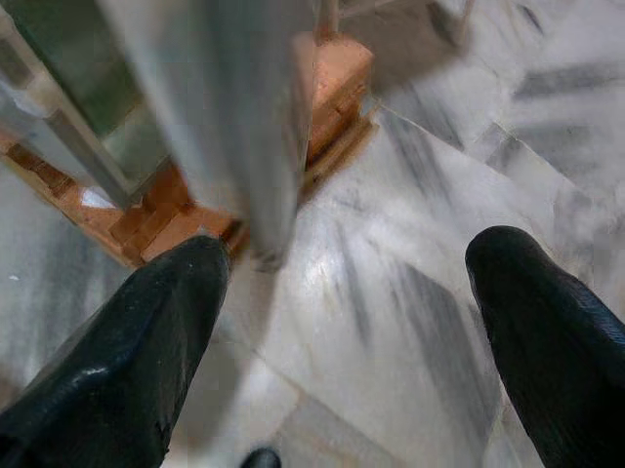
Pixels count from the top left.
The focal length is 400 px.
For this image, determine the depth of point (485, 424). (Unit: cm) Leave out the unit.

69.2

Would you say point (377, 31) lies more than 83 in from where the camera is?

Nope.

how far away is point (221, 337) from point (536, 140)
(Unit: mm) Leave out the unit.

836

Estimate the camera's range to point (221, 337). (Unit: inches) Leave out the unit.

27.4

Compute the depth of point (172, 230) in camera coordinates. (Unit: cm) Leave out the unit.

68.8

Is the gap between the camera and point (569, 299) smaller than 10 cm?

Yep.

